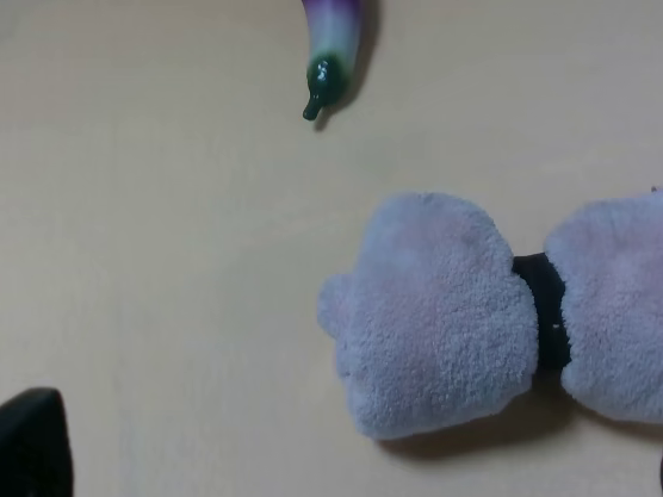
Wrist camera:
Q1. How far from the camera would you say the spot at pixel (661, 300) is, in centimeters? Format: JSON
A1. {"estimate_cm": 29.5}

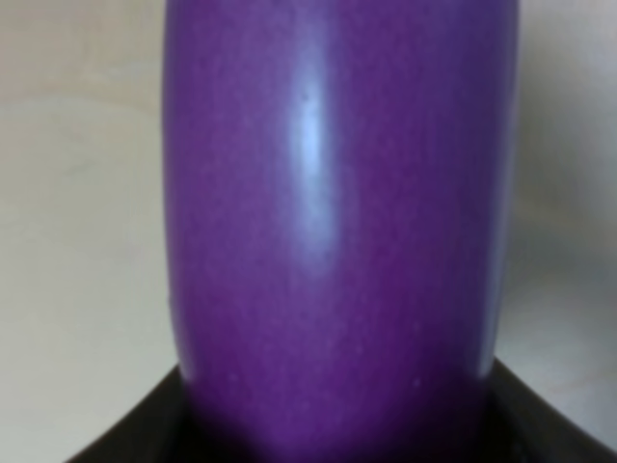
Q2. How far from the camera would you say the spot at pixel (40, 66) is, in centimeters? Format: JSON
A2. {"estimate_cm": 31.5}

